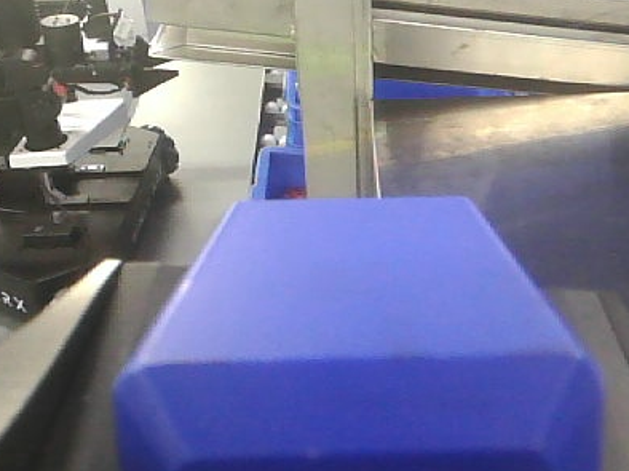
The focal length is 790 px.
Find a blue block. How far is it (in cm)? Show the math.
Location: (358, 382)
Opposite edges: (115, 389), (599, 389)
Apparent size = 599 − 115 = 484 px
True size ≈ 4.1 cm
Depth = focal length × true size / apparent size = 790 × 4.1 / 484 = 6.7 cm
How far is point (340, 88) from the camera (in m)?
0.66
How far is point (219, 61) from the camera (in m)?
0.70
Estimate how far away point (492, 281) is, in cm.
8.4
